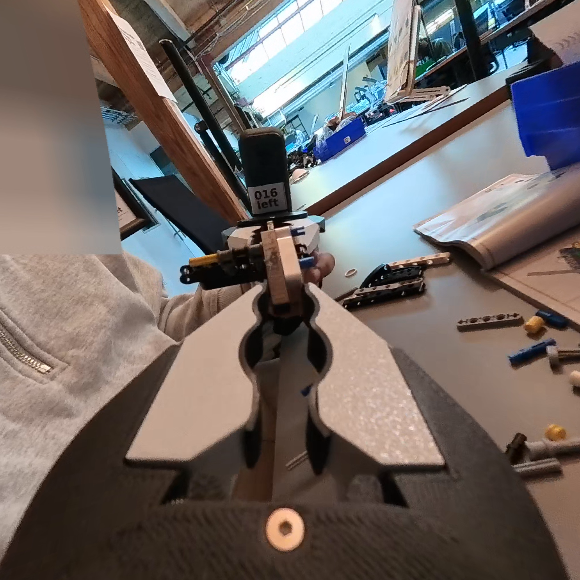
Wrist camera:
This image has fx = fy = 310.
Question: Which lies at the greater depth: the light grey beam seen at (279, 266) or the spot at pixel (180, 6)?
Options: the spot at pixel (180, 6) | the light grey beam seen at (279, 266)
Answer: the spot at pixel (180, 6)

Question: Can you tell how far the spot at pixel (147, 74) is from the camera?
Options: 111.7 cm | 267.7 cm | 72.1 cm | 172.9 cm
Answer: 172.9 cm

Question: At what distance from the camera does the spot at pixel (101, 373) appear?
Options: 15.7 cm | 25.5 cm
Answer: 25.5 cm

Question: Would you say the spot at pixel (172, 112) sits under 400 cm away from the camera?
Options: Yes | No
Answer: Yes

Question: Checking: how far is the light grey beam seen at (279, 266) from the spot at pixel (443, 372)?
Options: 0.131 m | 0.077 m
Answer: 0.131 m

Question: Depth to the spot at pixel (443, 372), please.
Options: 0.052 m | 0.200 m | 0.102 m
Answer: 0.200 m

